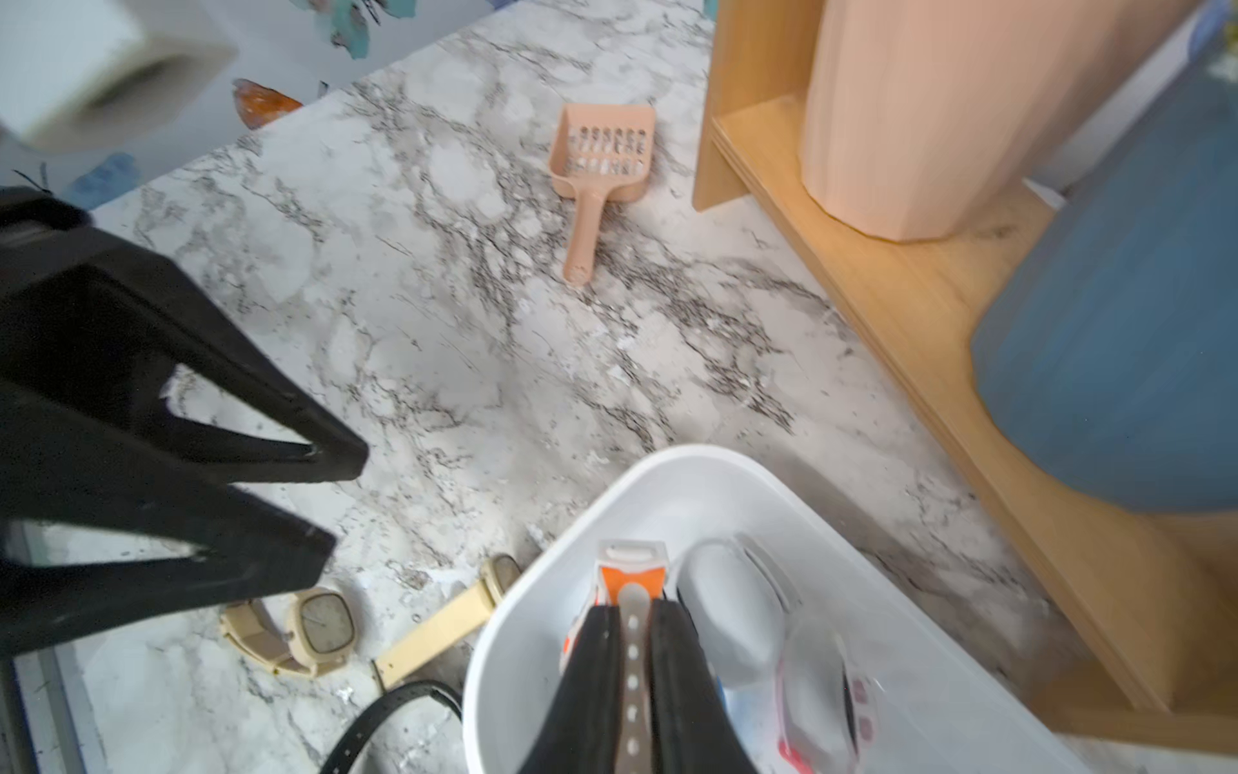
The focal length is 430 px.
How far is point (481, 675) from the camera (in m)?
0.168
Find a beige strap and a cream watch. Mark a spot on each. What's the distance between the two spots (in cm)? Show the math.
Beige strap: at (471, 608), depth ≈ 20.4 cm
Cream watch: at (315, 649), depth ≈ 20.8 cm
Gap across the image ≈ 7.9 cm
Depth gap = 20.8 - 20.4 = 0.4 cm
Total distance = sqrt(gap across the image^2 + depth gap^2) = sqrt(7.9^2 + 0.4^2) = 7.9 cm
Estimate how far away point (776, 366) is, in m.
0.300
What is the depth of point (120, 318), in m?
0.101
